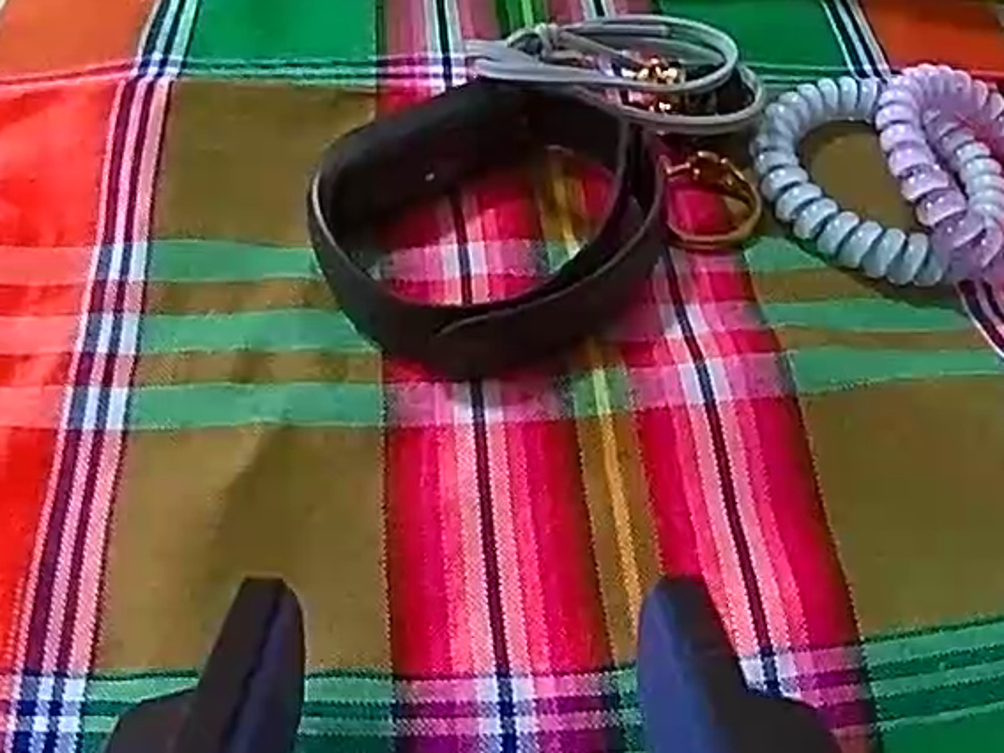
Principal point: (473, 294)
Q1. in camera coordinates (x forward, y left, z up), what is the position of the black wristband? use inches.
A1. (7.6, 0.5, 1.1)

